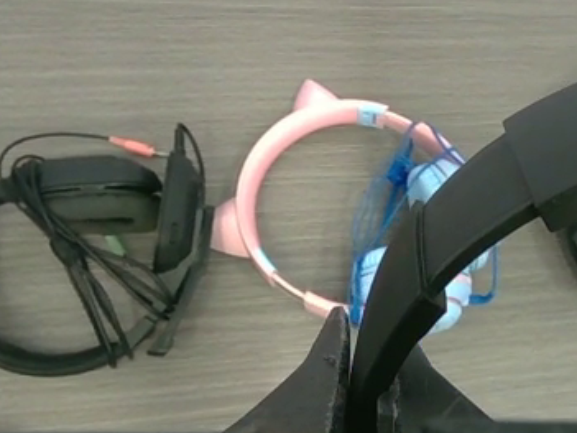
How far into the scene is the surface at <559, 5>, counting from the camera in cm? Leave out the unit.

61.7

How far from the camera would you say the surface at <423, 386> is in cm? Leave out the unit.

9.9

What is the true 3D distance from the surface at <360, 185> to the surface at <114, 254> in cm? Leave out the unit.

20.0

What is the distance between the camera and the surface at <114, 254> in cm? Leave out the unit.

47.4

